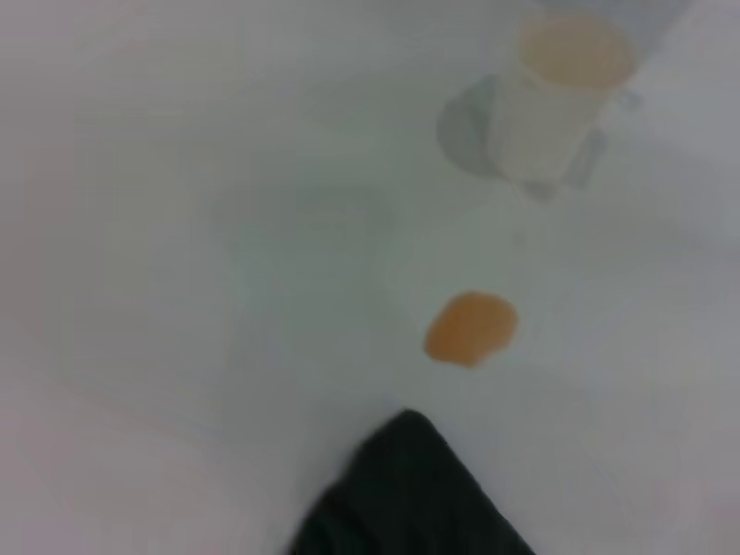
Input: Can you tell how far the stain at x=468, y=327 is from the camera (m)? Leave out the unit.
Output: 0.366
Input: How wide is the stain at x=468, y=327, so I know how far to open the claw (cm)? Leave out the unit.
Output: 4.2
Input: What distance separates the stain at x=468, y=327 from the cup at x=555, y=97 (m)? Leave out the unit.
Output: 0.126
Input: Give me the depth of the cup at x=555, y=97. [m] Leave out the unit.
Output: 0.363
